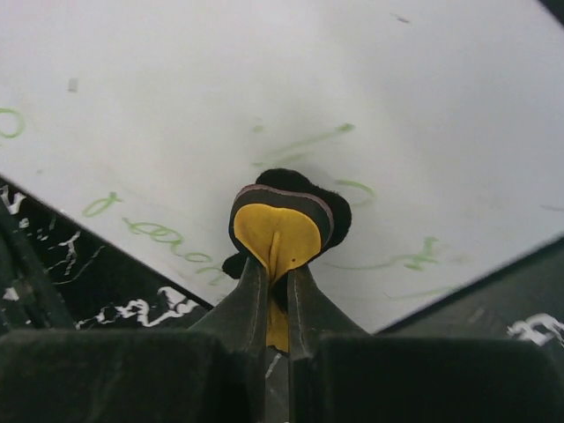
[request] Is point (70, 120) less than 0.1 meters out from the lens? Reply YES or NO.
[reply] NO
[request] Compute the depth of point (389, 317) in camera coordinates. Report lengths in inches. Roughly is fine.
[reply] 8 inches
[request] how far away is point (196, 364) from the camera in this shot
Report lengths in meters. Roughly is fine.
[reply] 0.03 meters
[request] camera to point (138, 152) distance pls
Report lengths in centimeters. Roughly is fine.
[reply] 17 centimeters
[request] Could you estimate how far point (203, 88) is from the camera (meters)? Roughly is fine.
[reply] 0.14 meters
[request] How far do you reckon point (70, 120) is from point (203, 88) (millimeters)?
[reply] 67 millimeters
